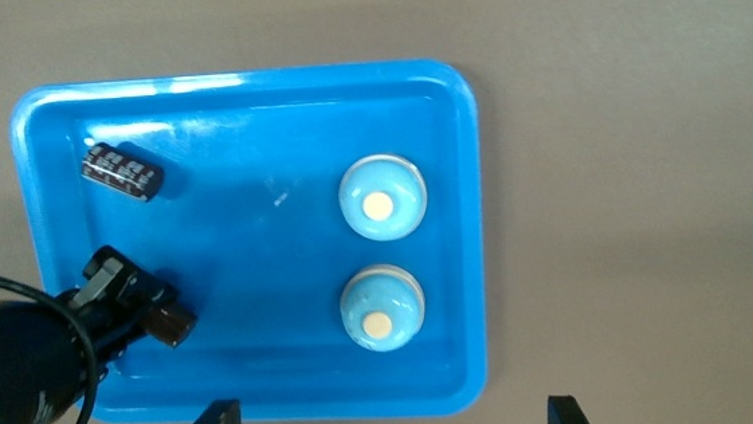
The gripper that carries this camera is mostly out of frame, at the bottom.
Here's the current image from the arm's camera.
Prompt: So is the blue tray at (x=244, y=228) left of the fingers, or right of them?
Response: Easy: left.

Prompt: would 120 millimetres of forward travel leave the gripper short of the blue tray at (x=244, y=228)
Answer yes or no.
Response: yes

